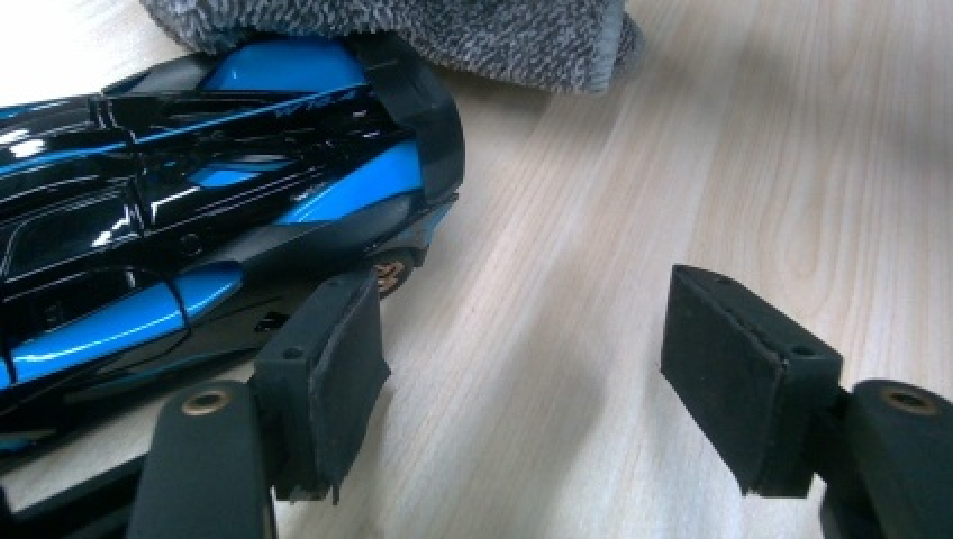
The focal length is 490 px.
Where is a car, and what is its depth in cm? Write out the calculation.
Location: (252, 171)
Edges: (168, 64), (249, 353)
Apparent size = √((249 - 168)² + (353 - 64)²) = 300 px
Real size ≈ 5.6 cm
Depth = focal length × real size / apparent size = 490 × 5.6 / 300 = 9.1 cm
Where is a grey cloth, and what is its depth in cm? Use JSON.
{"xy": [554, 46], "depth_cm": 13.1}
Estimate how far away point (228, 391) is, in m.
0.06
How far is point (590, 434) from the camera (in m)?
0.11
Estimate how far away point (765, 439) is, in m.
0.07
